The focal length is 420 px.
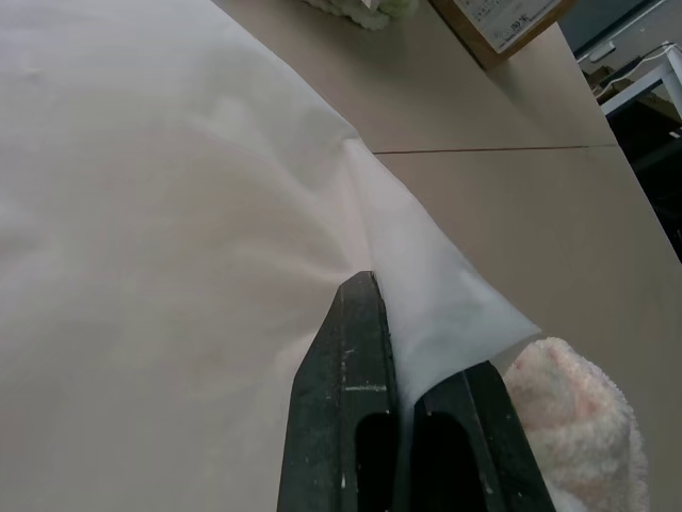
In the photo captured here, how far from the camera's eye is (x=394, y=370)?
64 millimetres

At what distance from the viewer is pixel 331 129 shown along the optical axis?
134 mm

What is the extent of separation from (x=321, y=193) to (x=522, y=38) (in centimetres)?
40.0

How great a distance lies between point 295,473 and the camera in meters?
0.05

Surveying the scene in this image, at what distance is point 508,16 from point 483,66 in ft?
0.16

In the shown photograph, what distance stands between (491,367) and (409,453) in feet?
0.06

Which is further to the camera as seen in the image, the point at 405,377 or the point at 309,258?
the point at 309,258

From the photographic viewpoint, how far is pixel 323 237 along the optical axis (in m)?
0.12

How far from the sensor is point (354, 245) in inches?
4.22

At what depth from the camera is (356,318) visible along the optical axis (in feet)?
0.23

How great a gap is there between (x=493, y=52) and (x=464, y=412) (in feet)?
1.50

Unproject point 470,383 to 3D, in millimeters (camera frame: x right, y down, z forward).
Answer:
(19, 19, 62)

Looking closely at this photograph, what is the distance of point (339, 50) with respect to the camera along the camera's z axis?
0.29m

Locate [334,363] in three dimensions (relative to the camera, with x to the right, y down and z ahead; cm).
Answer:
(-0.1, 1.6, 6.3)

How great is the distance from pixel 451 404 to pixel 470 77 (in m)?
0.41

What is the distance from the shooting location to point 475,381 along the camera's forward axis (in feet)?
0.20

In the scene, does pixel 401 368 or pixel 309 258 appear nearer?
pixel 401 368

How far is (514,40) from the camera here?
1.362 ft

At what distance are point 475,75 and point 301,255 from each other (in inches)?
14.71

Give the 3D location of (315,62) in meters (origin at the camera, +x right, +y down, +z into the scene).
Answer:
(-0.016, -0.125, 0.269)

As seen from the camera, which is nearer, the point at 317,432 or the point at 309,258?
the point at 317,432
